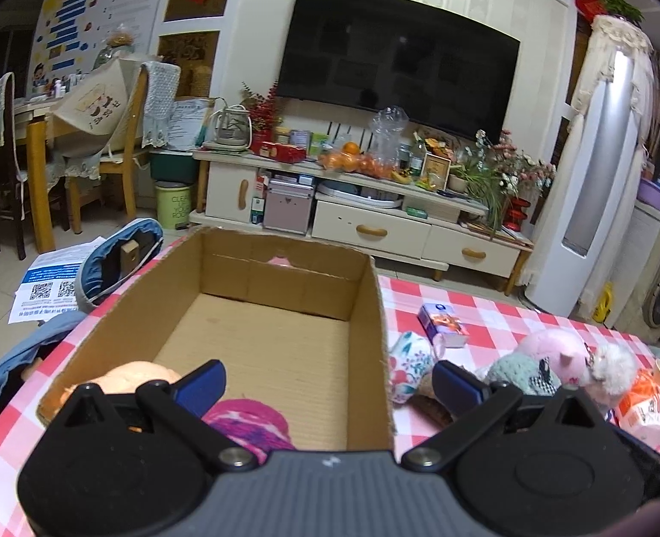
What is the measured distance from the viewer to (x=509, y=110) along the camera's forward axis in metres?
1.335

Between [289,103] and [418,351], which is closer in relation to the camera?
[418,351]

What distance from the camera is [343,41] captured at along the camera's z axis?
1.222 metres

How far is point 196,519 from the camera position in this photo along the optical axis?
3.9 cm

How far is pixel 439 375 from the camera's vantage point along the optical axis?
12.2 centimetres

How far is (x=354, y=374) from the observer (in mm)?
286

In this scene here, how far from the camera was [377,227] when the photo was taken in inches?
53.90

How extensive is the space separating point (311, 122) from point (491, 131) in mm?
899

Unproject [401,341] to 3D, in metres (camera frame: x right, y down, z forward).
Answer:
(0.069, 0.069, 0.294)

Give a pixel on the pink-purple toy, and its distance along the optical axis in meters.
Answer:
[246,425], 0.165 meters

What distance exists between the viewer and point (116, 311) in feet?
0.639

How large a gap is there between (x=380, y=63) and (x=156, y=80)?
3.296ft

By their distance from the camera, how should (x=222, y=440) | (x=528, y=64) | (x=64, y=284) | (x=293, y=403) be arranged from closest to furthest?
(x=222, y=440) < (x=293, y=403) < (x=64, y=284) < (x=528, y=64)

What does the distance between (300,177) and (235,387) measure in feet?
3.765

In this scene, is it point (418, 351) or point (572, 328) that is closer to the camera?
point (418, 351)

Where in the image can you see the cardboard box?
(371, 331)

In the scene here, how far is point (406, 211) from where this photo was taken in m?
1.369

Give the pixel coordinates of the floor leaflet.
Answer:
[48, 290]

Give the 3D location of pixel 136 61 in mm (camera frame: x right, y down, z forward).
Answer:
(-784, -861, 920)

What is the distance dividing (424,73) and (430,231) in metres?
0.771

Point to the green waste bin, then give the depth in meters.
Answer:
[173, 204], 1.399 meters
